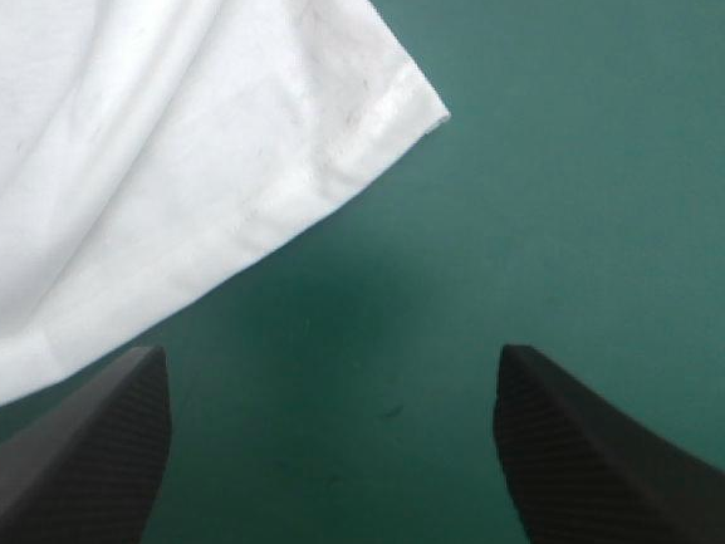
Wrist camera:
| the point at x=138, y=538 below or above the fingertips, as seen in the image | below |
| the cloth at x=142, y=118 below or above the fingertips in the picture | above |
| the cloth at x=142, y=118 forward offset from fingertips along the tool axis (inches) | 4.4 |
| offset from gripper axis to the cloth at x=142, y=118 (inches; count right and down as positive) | [-2.5, -1.3] |
